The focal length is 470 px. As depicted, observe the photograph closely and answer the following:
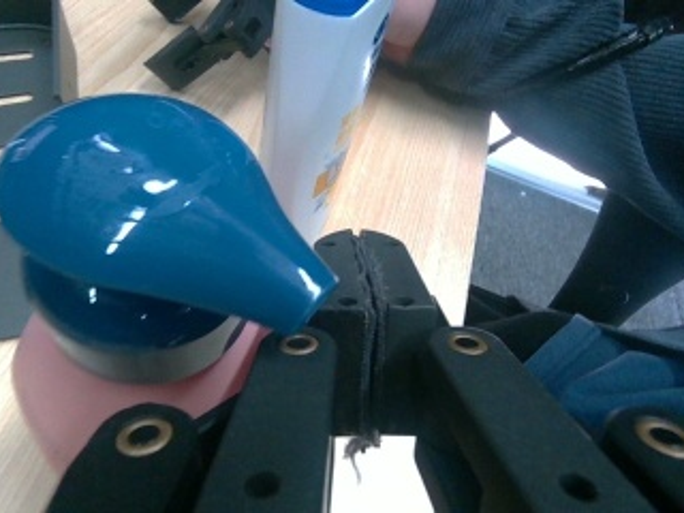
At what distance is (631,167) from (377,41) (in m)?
0.227

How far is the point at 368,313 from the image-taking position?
8.3cm

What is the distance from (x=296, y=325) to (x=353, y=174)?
21.3cm

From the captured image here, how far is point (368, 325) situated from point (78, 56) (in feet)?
0.986

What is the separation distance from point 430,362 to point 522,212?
1248 mm

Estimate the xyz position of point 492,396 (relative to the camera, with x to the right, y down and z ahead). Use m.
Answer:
(0.020, 0.019, 0.063)

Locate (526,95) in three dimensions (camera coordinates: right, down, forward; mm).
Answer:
(121, -106, 312)

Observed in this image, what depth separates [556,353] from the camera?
0.922 feet

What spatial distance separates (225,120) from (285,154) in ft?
0.437

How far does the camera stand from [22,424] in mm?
166

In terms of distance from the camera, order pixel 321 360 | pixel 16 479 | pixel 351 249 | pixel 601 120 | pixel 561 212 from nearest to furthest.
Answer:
pixel 321 360
pixel 351 249
pixel 16 479
pixel 601 120
pixel 561 212

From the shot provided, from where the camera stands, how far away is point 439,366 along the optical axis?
0.070m

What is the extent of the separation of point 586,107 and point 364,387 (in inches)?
11.18

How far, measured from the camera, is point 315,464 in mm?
51

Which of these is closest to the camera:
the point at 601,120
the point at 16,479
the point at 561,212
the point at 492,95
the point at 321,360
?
the point at 321,360

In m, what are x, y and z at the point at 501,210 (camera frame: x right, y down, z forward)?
(0.406, -0.118, 1.218)

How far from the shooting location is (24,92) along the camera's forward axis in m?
0.256

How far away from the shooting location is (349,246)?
0.367ft

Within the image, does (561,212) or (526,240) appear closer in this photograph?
(526,240)

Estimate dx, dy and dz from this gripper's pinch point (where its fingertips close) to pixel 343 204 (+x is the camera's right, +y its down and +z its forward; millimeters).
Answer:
(-2, -37, 149)

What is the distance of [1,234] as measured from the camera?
205 mm

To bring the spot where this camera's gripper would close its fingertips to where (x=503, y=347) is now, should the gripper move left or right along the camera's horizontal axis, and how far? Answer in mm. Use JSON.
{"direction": "right", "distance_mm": 23}

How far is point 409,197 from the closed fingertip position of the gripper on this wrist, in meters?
0.174

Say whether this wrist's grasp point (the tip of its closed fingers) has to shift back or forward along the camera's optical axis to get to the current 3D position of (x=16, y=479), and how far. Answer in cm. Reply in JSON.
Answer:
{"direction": "forward", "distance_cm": 4.2}

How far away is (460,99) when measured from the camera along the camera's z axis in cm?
34.7
